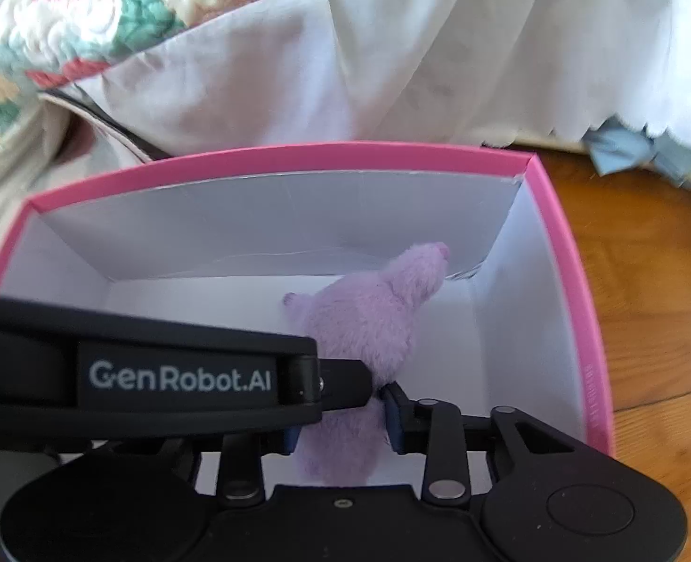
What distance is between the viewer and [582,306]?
98 mm

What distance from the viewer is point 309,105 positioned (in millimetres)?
179

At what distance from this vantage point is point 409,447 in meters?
0.093

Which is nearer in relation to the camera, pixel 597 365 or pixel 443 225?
pixel 597 365

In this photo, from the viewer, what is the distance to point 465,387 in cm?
18.7

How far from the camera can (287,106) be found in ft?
0.606

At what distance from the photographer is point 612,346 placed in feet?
0.633

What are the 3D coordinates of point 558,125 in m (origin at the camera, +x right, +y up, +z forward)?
(0.171, 0.128, 0.224)

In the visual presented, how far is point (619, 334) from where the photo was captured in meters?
0.196

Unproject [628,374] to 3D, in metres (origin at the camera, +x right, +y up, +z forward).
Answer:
(0.201, -0.061, 0.182)

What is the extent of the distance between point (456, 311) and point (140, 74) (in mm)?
251

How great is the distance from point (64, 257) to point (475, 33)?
0.307 meters

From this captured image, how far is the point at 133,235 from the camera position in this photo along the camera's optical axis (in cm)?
18.6

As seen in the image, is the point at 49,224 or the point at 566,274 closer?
the point at 566,274

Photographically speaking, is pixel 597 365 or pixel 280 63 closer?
pixel 597 365

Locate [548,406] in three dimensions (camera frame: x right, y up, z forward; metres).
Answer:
(0.080, -0.047, 0.114)

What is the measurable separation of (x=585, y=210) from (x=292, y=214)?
0.810 feet

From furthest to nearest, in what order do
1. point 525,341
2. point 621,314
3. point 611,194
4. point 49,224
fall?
point 611,194
point 621,314
point 49,224
point 525,341

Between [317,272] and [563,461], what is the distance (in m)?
0.185

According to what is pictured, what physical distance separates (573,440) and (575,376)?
0.133 ft

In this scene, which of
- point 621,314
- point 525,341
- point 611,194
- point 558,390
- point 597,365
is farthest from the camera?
point 611,194

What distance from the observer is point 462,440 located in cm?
7.2

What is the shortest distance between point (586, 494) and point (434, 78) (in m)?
0.226
